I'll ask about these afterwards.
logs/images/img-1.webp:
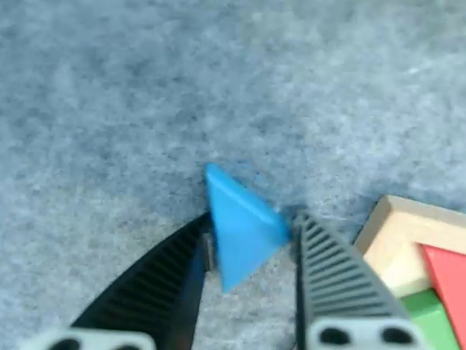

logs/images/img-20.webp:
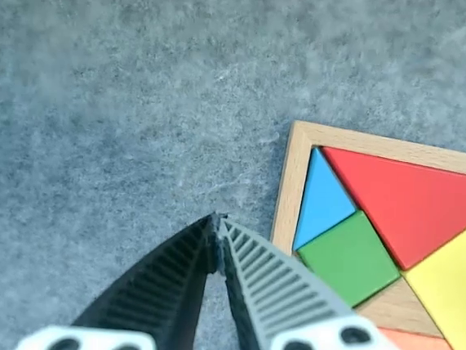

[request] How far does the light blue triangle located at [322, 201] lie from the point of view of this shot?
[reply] 0.17 meters.
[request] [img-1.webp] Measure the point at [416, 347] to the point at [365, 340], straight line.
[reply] 0.01 meters.
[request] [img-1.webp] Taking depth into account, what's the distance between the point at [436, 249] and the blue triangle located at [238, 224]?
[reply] 0.06 meters.
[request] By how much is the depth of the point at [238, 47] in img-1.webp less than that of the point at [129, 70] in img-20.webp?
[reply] 0.07 meters.
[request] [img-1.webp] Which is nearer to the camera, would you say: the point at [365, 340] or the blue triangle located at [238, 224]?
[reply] The point at [365, 340].
